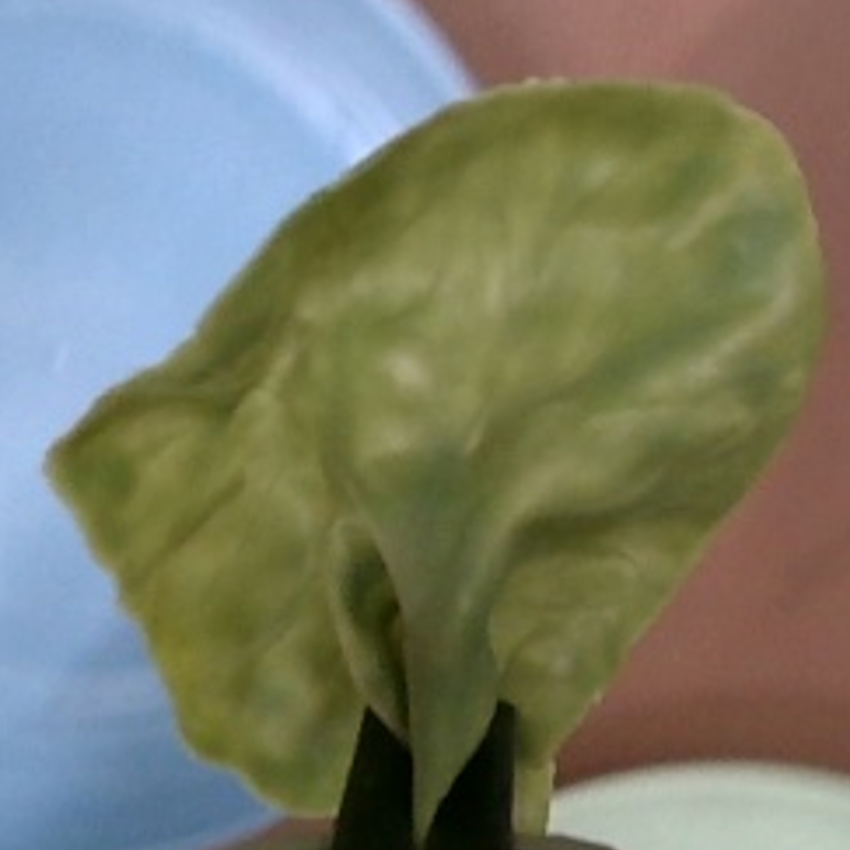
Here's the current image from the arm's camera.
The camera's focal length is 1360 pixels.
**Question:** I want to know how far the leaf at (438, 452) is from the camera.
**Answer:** about 14.7 cm

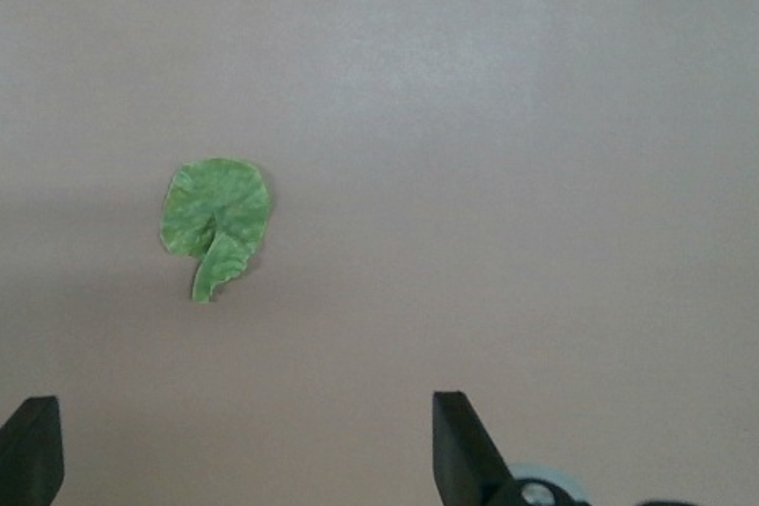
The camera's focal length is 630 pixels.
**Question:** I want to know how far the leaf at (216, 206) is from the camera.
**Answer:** about 62.7 cm

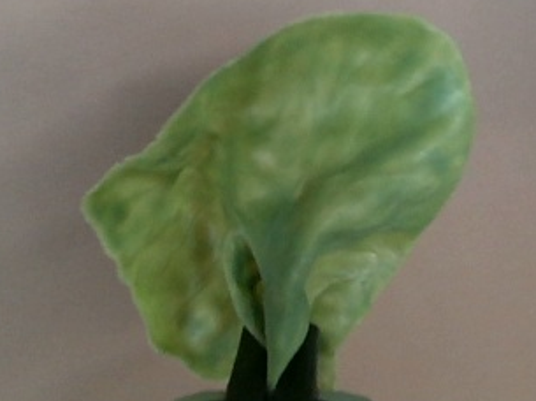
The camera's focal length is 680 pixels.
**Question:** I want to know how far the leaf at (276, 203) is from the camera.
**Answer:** about 14.9 cm

